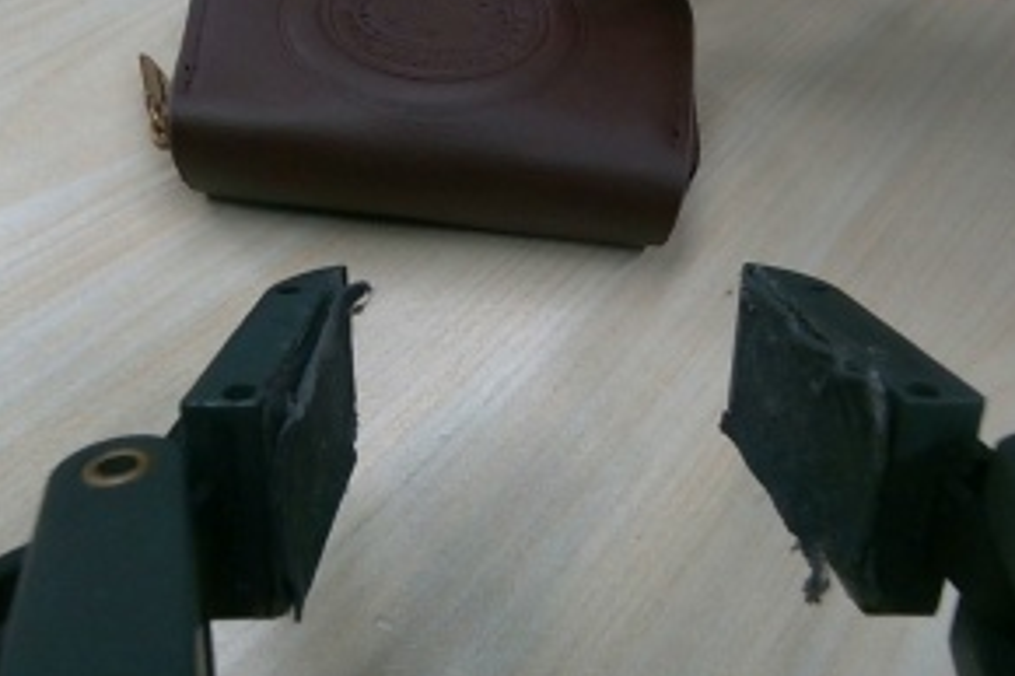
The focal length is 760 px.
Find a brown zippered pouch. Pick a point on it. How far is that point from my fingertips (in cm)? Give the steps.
Where the fingertips would meet: at (551, 317), depth ≈ 11.4 cm
Brown zippered pouch: at (432, 75), depth ≈ 14.9 cm
Forward = object depth - fingertip depth = 14.9 - 11.4 = 3.5 cm
Right of the fingertips ≈ -2.0 cm
Down from the fingertips ≈ -4.5 cm
Total distance = √(forward² + right² + down²) = √(3.5² + (-2.0)² + (-4.5)²) = 6.0 cm
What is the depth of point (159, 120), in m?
0.17
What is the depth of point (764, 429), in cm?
8.7
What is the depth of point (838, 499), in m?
0.07
